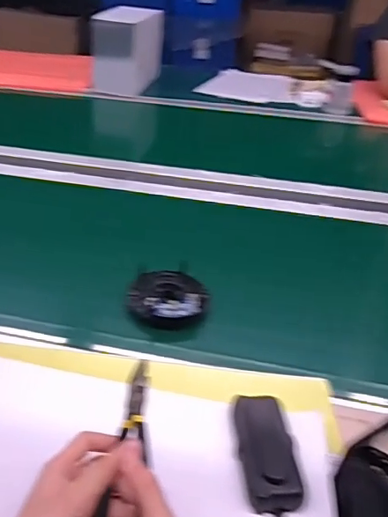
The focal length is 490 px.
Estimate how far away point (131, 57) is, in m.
1.327
